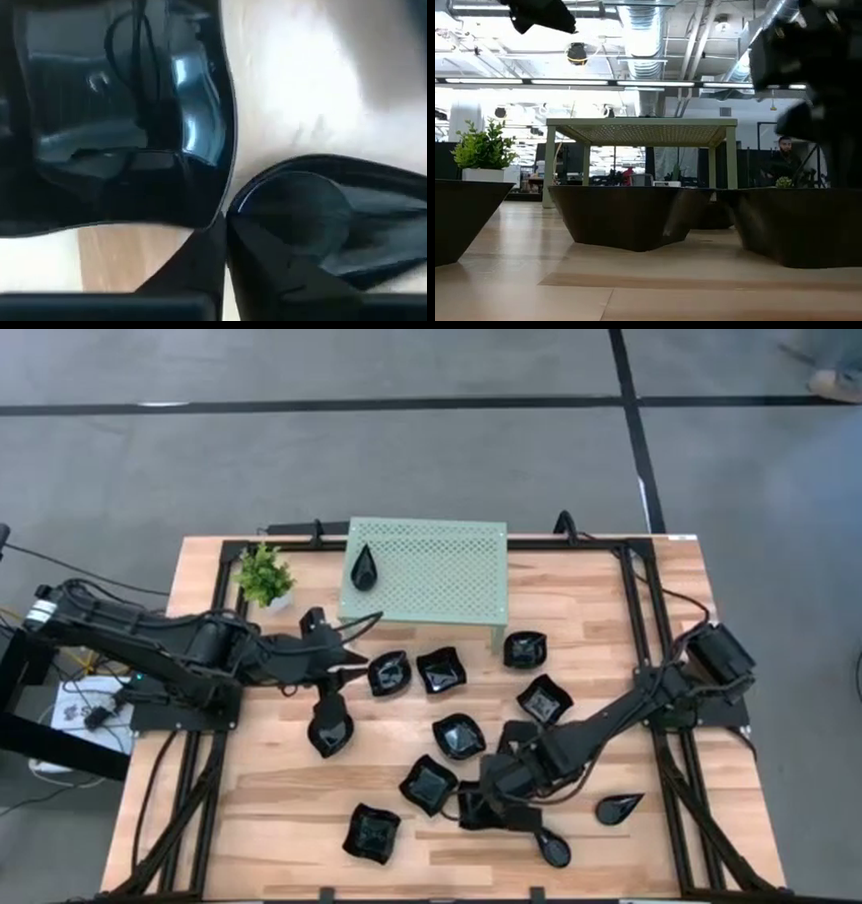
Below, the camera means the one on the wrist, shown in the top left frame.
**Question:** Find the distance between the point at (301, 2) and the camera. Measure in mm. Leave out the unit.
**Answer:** 115

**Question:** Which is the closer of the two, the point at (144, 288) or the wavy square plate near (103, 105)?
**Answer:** point at (144, 288)

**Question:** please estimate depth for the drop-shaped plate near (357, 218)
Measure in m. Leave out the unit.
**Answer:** 0.116

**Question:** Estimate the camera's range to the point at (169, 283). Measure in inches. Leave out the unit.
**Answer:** 2.4

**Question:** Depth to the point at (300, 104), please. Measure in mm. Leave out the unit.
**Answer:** 118

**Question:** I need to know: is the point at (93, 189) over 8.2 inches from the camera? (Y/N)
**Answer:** N.

